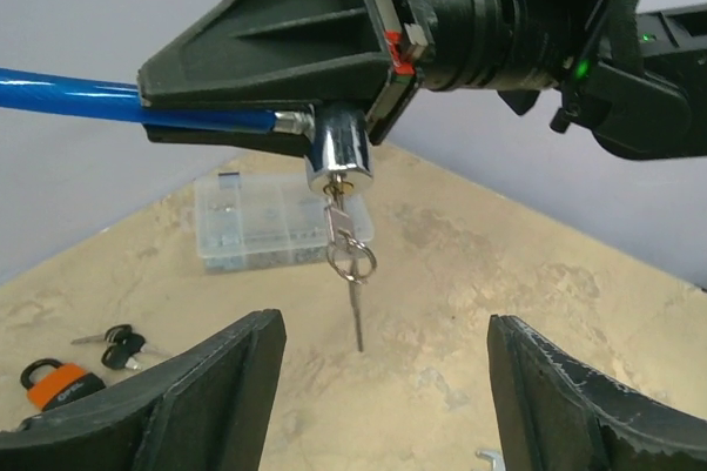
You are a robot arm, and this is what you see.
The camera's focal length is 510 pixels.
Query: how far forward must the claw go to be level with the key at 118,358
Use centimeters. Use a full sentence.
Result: The fingertips would come level with the key at 118,358 after a forward move of 15.3 cm.
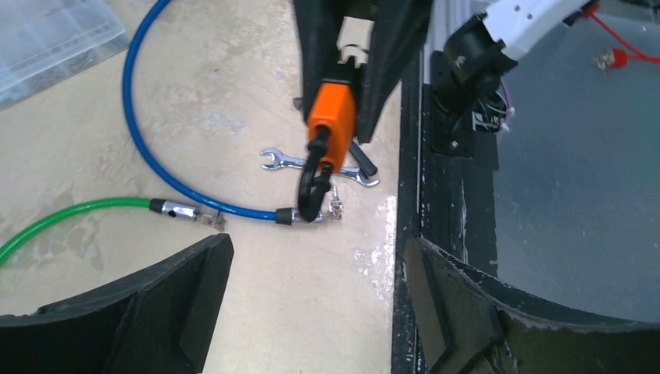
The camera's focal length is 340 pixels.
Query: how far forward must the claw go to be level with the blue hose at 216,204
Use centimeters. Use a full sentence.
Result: The fingertips would come level with the blue hose at 216,204 after a forward move of 19.3 cm.
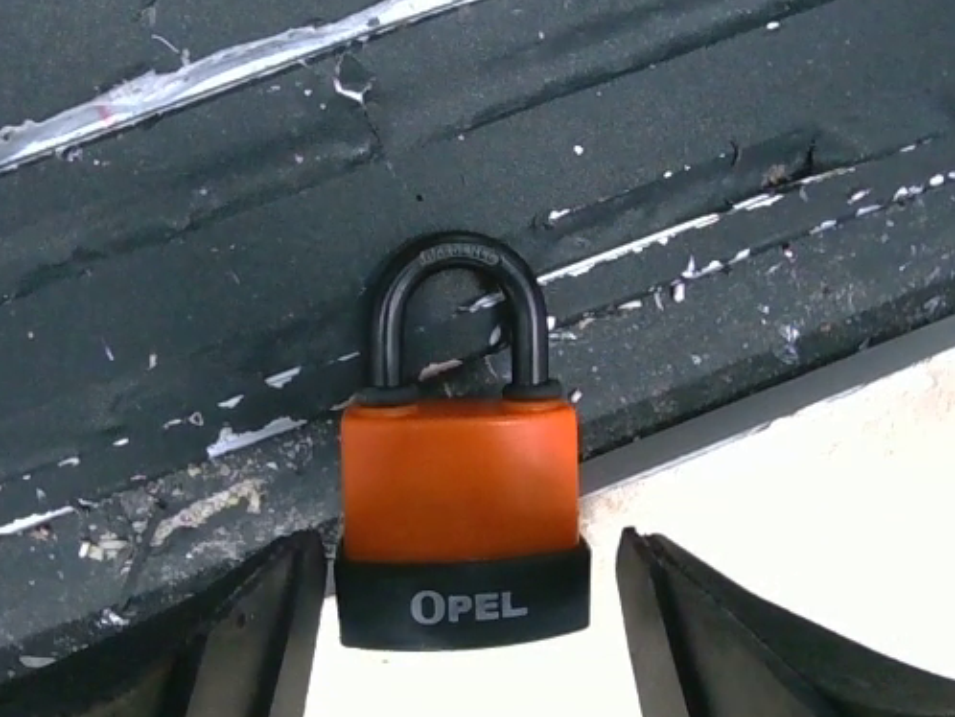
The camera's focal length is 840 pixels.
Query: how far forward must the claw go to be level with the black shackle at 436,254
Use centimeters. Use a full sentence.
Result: The fingertips would come level with the black shackle at 436,254 after a forward move of 3.5 cm.
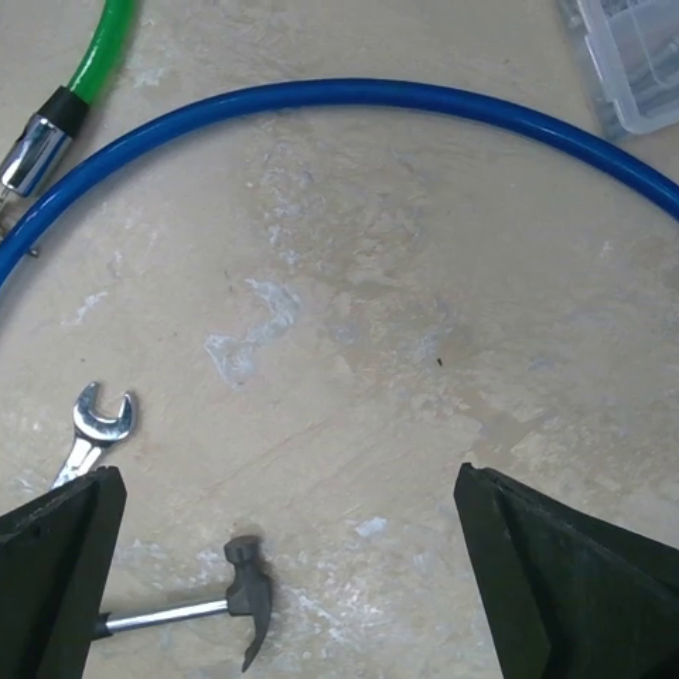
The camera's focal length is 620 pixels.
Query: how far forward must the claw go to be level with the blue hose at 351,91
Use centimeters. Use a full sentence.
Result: The fingertips would come level with the blue hose at 351,91 after a forward move of 21.7 cm.
